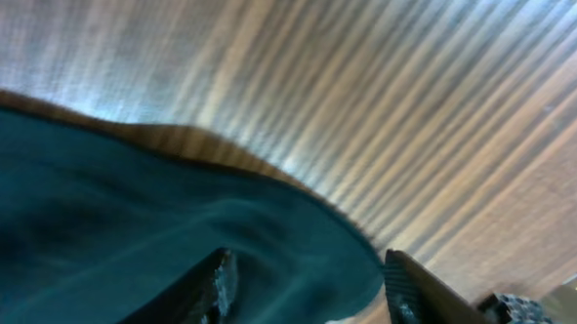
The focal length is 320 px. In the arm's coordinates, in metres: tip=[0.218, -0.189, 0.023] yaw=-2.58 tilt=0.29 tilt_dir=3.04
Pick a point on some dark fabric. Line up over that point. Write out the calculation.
Dark fabric: at (118, 213)
Where the gripper would land: (289, 190)
Offset right in the image ~ -0.060 m
Offset up in the image ~ 0.002 m
Image right, in the arm's axes = (cos(yaw), sin(yaw)) = (cos(-2.58), sin(-2.58)) = (-0.846, -0.533)
Image up, in the arm's axes = (-sin(yaw), cos(yaw)) = (0.533, -0.846)
Move = offset right * image right + offset up * image up = -0.060 * (-0.846, -0.533) + 0.002 * (0.533, -0.846) = (0.052, 0.030) m
Target = tip + move = (0.218, -0.189) + (0.052, 0.030) = (0.270, -0.159) m
Length of the move = sqrt(0.052**2 + 0.030**2) = 0.060 m
Lined up before the move (within 0.02 m)? 0.060 >= 0.02, so no
